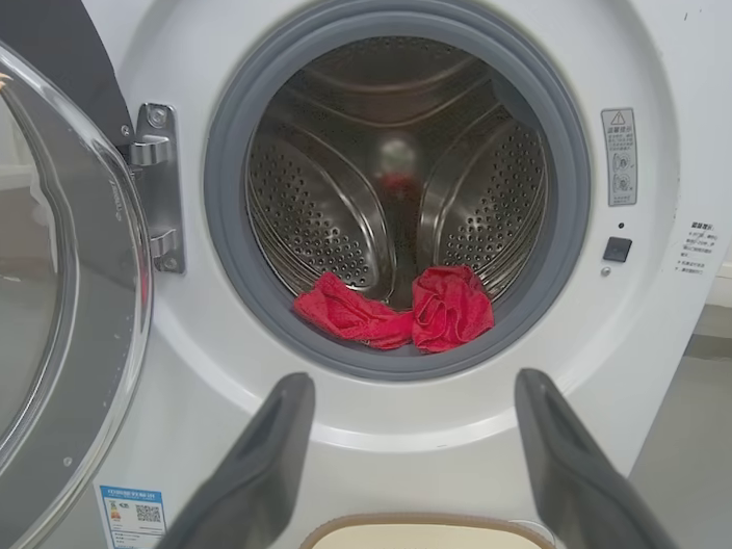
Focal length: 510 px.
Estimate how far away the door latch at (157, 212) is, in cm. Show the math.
True size ~ 14.1 cm
Edge pixels: (149, 103), (162, 271)
Size in pixels = sqrt((162 - 149)**2 + (271 - 103)**2) = 169 px
Depth = focal length * true size / size in pixels = 510 * 14.1 / 169 = 42.6 cm
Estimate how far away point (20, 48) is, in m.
0.26
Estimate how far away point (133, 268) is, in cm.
28.7
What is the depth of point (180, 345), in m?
0.48
